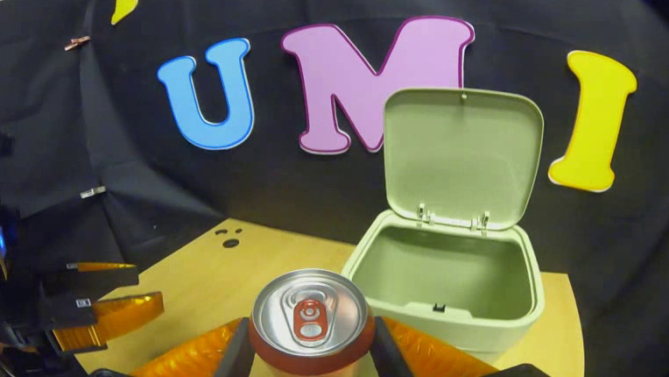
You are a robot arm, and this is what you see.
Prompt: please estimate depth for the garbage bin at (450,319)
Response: 18.5cm.

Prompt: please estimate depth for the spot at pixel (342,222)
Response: 69.9cm.

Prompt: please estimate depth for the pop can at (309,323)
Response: 10.5cm.

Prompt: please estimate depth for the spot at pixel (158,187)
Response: 86.8cm.

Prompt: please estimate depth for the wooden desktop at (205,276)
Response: 63.0cm.

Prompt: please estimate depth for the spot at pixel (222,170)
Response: 74.5cm.

